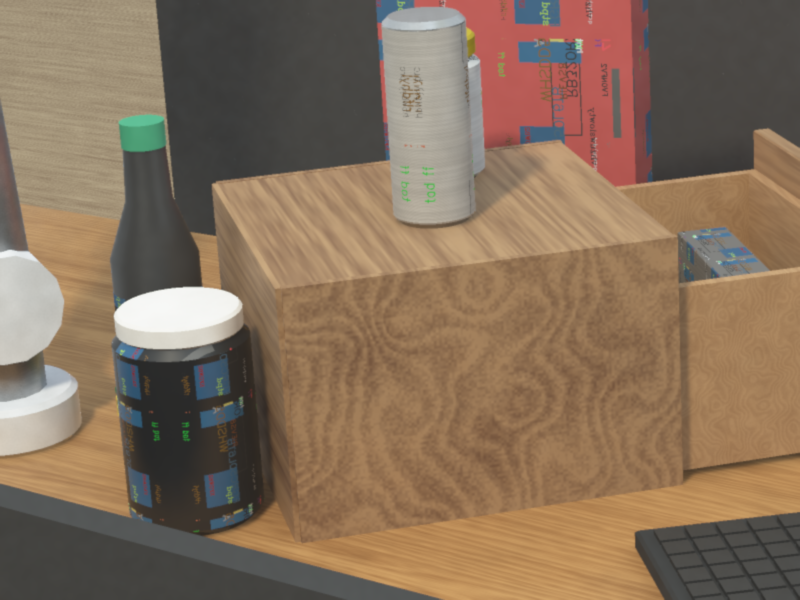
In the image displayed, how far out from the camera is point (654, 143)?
2.075 m

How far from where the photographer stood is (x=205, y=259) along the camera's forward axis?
2.011m

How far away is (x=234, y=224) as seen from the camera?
1.539 meters

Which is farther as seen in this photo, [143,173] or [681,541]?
[143,173]

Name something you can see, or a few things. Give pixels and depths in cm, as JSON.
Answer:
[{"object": "jar", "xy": [188, 410], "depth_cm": 143.9}]

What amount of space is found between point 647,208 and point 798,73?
1.129 feet

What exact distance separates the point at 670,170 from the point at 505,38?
402 millimetres

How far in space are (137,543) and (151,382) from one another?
1.239ft

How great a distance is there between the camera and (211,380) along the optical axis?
1.438 metres

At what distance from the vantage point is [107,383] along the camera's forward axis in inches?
68.51

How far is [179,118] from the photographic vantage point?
2.401 metres

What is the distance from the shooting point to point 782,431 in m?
1.520

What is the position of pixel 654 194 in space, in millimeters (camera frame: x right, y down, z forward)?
(183, -76, 1689)

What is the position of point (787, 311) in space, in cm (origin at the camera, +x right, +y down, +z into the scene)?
(24.7, 0.7, 149.4)

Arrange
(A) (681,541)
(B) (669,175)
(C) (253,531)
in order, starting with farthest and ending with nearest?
(B) (669,175) → (C) (253,531) → (A) (681,541)

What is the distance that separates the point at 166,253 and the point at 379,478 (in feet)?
0.727

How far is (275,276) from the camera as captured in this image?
142.4cm

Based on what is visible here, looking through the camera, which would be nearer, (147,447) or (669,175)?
(147,447)
